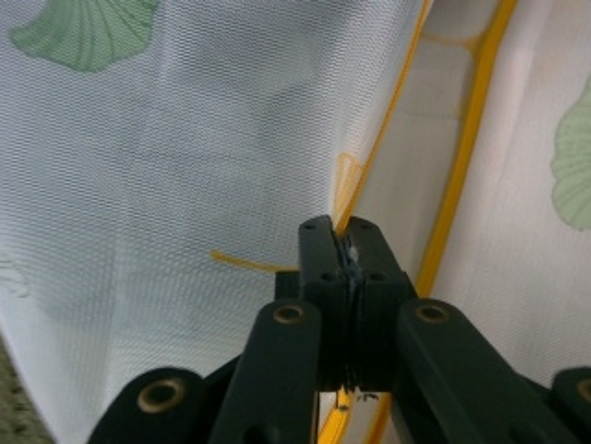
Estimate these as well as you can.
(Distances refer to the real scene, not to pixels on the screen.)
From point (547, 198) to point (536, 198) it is 0.1 inches.
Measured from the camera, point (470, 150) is 5.0 inches away.
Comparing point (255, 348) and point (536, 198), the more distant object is point (536, 198).
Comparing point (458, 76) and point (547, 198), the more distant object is point (458, 76).
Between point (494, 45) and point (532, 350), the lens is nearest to point (532, 350).
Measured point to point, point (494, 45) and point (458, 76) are 0.5 inches apart.
